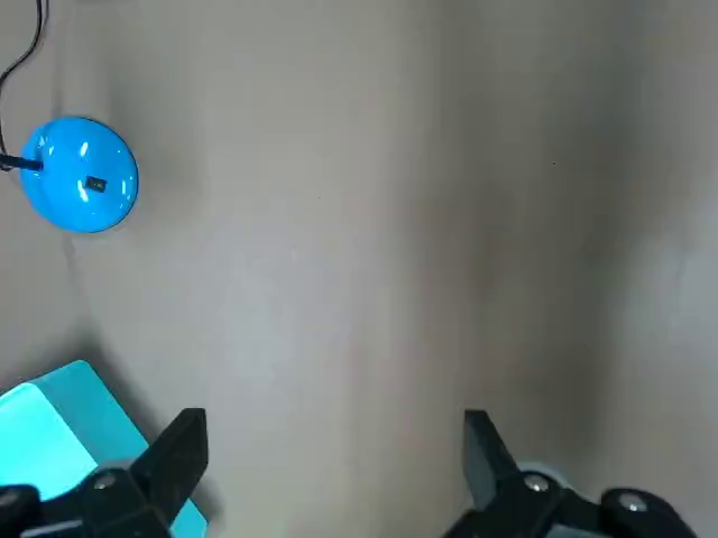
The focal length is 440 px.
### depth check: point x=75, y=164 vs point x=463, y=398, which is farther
Point x=463, y=398 is further away.

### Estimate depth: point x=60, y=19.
About 51.8 centimetres.

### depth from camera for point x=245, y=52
It's roughly 52.5 centimetres from the lens.

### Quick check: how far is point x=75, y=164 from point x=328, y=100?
31.5 centimetres

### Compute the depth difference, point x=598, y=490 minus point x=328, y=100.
9.4 centimetres.

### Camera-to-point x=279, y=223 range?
I'd say 56.1 centimetres.

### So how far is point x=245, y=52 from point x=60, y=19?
About 22.3 centimetres apart.

